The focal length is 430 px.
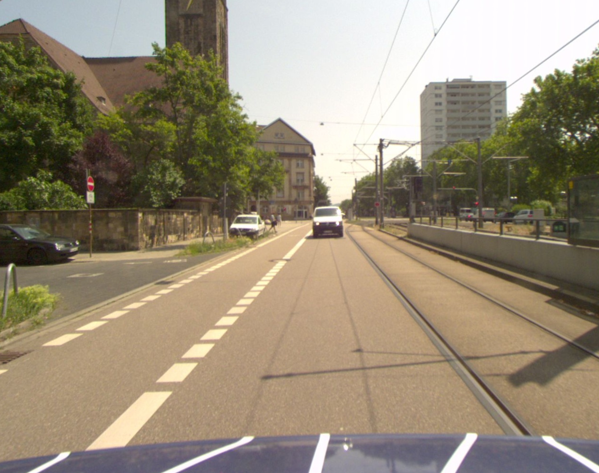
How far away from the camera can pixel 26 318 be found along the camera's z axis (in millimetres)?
7424

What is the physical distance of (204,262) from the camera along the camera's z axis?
621 inches

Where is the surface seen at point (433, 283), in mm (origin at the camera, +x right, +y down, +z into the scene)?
(3089, 1048, 9725)

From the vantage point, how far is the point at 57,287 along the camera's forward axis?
37.9 feet

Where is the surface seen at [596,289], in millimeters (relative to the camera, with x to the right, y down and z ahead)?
(4806, 856, 6736)

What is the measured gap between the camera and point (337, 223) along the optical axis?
88.5ft

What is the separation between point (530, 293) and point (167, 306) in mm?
6908

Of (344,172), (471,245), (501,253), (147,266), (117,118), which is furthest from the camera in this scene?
(344,172)

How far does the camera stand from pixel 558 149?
46660 millimetres

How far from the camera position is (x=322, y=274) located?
11790 mm

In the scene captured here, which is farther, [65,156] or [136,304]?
[65,156]

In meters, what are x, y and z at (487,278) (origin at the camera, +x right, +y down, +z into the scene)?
(4.45, 0.99, 10.00)

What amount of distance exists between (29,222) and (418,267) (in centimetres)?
1710

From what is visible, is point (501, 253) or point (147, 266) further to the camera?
point (147, 266)

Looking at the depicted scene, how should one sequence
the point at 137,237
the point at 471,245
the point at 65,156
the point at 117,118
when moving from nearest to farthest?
1. the point at 471,245
2. the point at 137,237
3. the point at 117,118
4. the point at 65,156

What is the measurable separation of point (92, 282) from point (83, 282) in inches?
10.3

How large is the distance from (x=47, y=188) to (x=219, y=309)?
16037mm

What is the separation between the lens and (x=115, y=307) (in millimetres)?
8611

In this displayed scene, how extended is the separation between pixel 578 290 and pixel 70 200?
2091cm

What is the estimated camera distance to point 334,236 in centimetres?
2784

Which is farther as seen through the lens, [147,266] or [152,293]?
[147,266]

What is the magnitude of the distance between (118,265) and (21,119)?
43.0 feet

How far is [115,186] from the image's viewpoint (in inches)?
990
